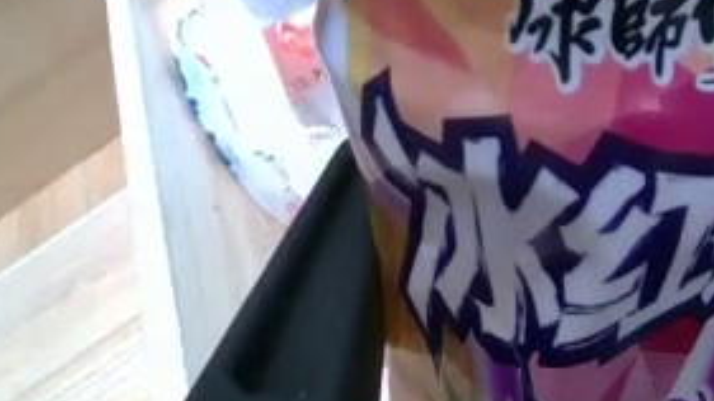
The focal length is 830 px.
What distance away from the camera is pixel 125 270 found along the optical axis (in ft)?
1.465

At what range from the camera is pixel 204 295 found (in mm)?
447

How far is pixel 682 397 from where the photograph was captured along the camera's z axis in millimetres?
86

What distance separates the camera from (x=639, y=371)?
83mm

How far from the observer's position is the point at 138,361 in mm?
408

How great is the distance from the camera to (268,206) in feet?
1.871

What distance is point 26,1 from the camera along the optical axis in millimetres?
1220

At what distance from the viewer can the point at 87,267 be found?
46.6cm
